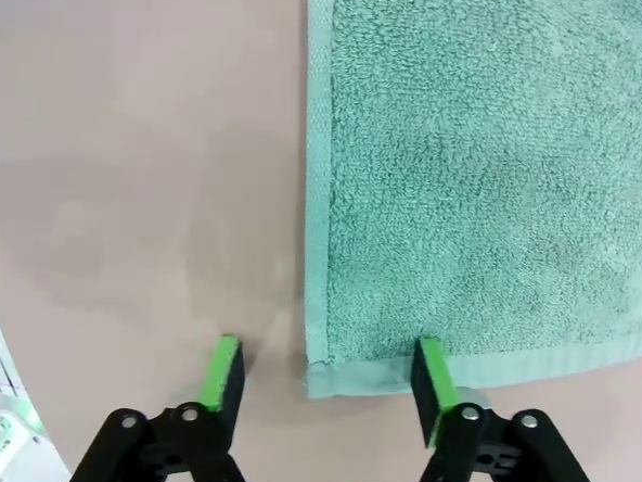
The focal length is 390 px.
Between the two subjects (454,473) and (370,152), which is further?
(370,152)

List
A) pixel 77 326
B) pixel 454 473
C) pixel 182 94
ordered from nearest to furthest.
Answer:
pixel 454 473
pixel 182 94
pixel 77 326

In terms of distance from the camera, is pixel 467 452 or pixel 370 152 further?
pixel 370 152

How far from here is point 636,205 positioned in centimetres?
12.8

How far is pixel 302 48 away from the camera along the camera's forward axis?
11.0cm

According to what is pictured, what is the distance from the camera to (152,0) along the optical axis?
0.102 meters

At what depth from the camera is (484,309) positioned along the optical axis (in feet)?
0.463

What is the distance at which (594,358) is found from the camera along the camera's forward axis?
0.154 m

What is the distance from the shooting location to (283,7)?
0.105m

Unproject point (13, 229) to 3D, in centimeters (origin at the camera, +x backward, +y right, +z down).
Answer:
(-12.6, -12.7, -0.5)

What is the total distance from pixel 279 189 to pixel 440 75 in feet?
0.208

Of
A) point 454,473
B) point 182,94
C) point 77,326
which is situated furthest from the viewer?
point 77,326

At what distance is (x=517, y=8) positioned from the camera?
0.104m

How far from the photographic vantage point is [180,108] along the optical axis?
0.115 meters

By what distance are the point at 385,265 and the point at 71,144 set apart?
12.0cm

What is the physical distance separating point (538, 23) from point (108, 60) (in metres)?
0.147

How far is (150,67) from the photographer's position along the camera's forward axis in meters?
0.110

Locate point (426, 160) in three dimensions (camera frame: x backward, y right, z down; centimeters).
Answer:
(-12.2, 3.4, -2.6)

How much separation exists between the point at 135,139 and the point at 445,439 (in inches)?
5.02

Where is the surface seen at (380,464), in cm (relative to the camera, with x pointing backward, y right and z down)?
(-17.1, 2.9, 11.0)

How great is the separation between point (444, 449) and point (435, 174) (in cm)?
8.4

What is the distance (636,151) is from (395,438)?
166mm
